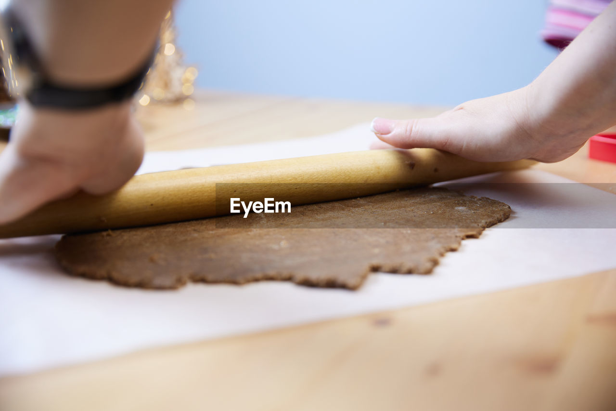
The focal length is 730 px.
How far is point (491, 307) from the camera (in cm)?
41.4
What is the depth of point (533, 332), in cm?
39.4
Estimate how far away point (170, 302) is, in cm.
41.9
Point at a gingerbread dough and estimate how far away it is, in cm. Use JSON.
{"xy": [292, 244], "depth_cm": 47.0}
